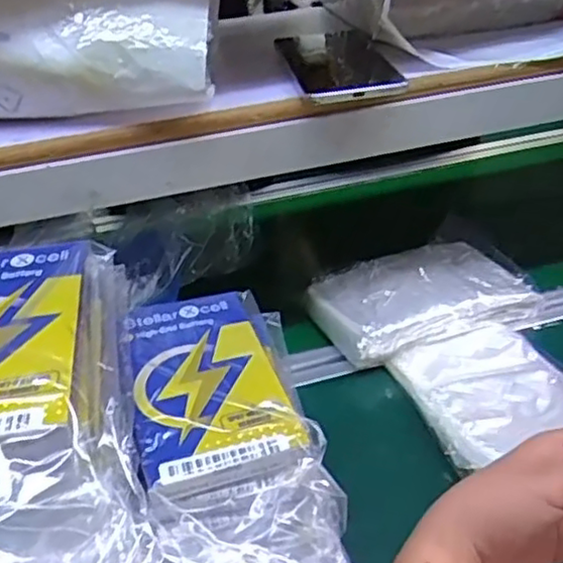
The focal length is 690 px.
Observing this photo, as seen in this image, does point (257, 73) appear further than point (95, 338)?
Yes

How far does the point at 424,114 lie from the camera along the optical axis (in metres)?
0.538

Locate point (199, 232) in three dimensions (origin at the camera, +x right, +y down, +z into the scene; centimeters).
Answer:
(-7.2, -4.3, 60.4)

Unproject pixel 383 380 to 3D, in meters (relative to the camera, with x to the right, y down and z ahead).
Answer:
(0.086, 0.083, 0.579)

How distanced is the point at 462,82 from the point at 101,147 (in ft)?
0.891

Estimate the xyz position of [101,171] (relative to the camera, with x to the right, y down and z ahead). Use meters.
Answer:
(-0.124, -0.076, 0.475)

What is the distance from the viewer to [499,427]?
510 mm

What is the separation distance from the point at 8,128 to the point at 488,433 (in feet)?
1.328

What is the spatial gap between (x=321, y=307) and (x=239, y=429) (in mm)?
309

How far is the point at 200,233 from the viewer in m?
0.604

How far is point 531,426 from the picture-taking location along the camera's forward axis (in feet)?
1.680

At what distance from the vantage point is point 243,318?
411 mm

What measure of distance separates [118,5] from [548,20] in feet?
1.219

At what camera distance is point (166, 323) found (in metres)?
0.400

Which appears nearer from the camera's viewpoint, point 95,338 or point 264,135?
point 95,338

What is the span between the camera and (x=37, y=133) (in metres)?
0.469

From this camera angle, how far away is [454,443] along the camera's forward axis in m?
0.486

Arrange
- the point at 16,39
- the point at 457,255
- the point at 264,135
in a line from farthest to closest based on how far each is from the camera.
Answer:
the point at 457,255 → the point at 264,135 → the point at 16,39

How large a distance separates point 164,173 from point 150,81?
0.237 feet

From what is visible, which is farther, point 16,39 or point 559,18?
point 559,18

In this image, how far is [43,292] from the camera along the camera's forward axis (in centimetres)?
32.9

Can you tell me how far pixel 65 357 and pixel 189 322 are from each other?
0.119 metres

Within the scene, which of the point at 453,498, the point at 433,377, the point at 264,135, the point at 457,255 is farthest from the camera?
the point at 457,255
